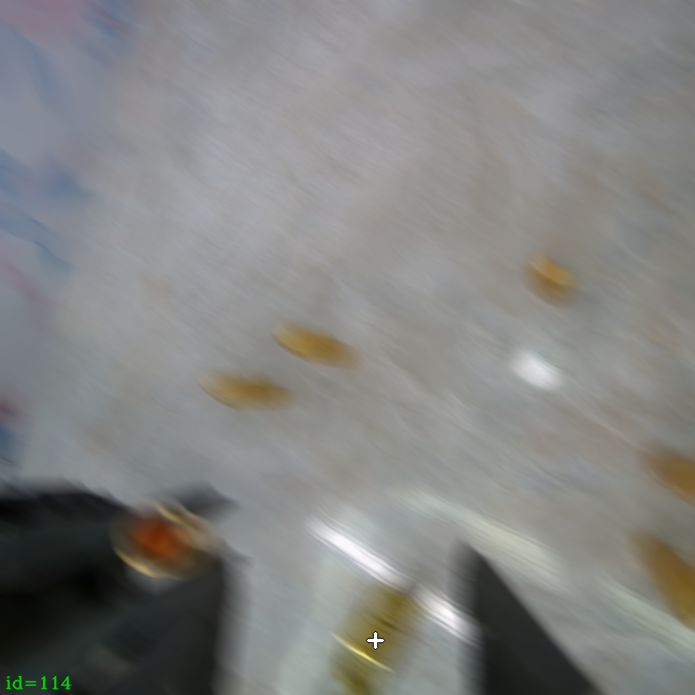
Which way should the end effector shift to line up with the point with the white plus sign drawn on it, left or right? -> To bring the tool in line with the point with the white plus sign drawn on it, nudge it right.
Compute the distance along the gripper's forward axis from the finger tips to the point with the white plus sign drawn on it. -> The fingertips would draw even with the point with the white plus sign drawn on it after a forward move of 7.3 cm.
